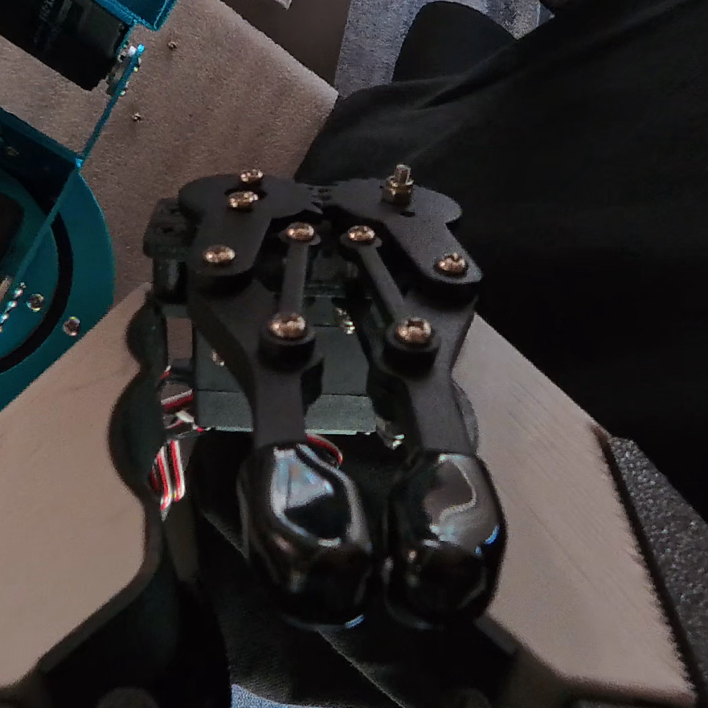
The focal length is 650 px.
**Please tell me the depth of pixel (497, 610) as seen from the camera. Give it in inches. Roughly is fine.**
3 inches

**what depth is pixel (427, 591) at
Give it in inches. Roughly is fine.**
3 inches

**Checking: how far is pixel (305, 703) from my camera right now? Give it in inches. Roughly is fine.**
13 inches

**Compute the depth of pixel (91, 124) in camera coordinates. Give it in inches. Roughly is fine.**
12 inches

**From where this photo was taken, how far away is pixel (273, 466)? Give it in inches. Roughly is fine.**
3 inches

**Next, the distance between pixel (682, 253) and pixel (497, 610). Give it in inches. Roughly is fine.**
7 inches

